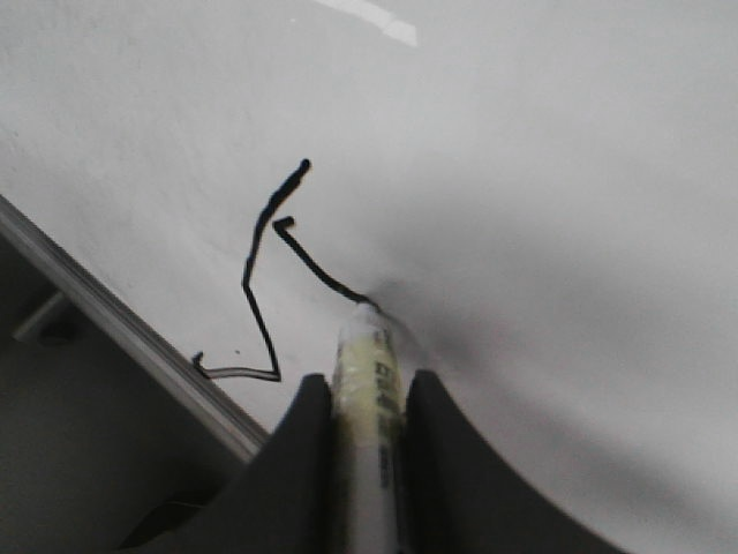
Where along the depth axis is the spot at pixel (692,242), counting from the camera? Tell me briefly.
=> About 5.4 in from the camera.
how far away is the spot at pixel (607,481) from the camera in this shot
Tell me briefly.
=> Its depth is about 6.6 in.
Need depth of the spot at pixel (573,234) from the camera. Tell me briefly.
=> Around 5.9 in.
